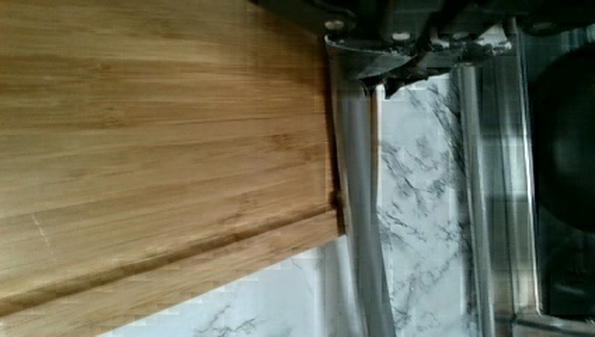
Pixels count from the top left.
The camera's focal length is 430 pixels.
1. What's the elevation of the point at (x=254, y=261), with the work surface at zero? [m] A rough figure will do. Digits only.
0.02
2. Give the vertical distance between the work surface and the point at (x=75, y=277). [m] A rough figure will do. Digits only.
0.02
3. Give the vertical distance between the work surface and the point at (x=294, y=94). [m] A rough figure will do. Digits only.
0.02
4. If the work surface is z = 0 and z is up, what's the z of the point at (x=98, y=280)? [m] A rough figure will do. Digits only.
0.02
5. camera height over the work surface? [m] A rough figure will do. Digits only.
0.16
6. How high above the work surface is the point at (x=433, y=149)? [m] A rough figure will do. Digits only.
0.00
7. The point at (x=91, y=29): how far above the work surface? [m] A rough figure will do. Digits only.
0.02
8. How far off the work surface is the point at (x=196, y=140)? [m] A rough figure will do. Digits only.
0.02
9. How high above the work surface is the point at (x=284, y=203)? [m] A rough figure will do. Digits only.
0.02
